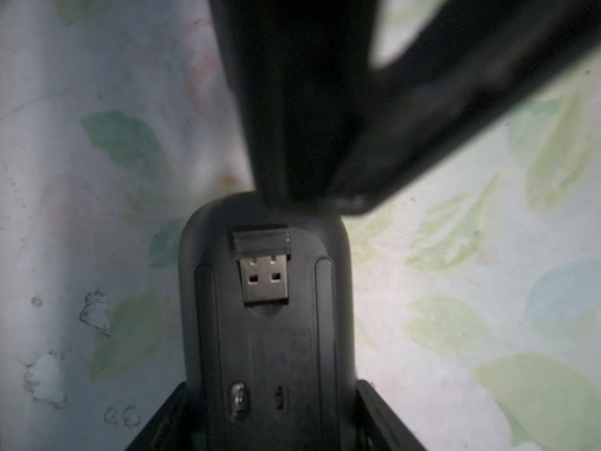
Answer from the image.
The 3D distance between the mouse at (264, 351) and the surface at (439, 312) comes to 6.9 cm.
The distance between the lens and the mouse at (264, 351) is 6.9 cm.
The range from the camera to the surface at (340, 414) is 7.2 cm.
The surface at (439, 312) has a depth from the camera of 9.9 cm.
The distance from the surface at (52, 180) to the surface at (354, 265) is 11.9 cm.
